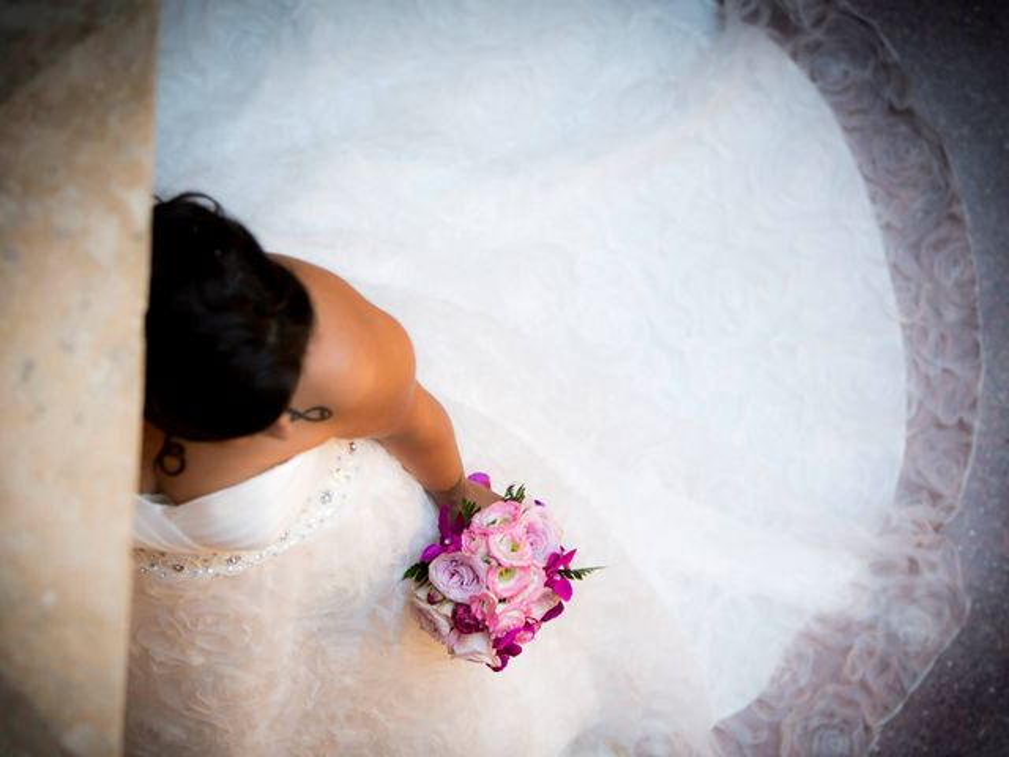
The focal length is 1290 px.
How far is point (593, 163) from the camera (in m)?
1.889
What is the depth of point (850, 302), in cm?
192.6
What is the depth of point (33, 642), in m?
0.989
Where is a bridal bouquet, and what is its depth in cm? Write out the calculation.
Position in the image: (492, 578)
Opposite edges: (448, 650), (541, 502)
Size in the image = √((541 - 448)² + (650 - 502)²) = 175 px
Actual size ≈ 21.0 cm
Depth = focal length · actual size / size in the image = 1290 · 21.0 / 175 = 154.8 cm
